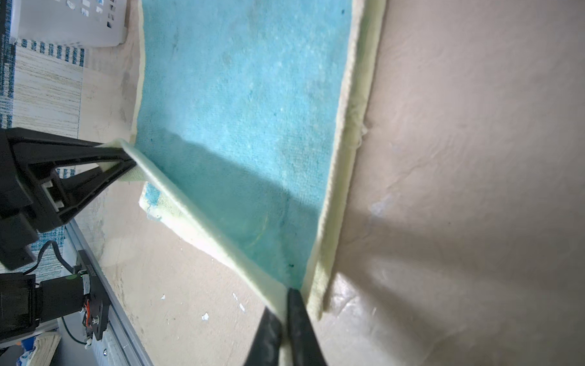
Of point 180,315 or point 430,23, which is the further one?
point 180,315

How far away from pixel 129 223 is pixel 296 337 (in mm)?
322

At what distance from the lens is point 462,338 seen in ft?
0.282

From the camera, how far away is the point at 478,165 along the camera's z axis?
8.3 cm

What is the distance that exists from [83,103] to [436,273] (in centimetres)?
70.1

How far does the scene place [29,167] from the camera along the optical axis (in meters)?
0.148

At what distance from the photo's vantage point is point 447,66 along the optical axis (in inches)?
3.44

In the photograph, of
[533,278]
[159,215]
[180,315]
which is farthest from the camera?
[159,215]

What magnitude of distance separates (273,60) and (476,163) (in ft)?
0.344

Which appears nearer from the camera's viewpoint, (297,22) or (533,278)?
(533,278)

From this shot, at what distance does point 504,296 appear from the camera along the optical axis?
79mm

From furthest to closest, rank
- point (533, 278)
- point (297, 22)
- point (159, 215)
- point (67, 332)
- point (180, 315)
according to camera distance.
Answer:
point (67, 332), point (159, 215), point (180, 315), point (297, 22), point (533, 278)

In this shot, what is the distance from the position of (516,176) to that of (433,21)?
6.3 centimetres

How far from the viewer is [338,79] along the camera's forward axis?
0.341ft

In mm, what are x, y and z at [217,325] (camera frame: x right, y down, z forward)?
(-61, 108, 175)

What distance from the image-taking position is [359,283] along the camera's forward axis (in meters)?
0.109

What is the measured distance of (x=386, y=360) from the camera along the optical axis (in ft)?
0.334

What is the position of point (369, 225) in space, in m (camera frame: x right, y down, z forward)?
(0.036, 0.019, 0.106)

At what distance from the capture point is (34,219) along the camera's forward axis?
0.160m

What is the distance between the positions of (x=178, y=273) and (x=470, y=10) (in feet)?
0.870

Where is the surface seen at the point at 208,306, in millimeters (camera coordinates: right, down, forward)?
(-71, 98, 183)

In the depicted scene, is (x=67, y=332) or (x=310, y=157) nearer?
(x=310, y=157)
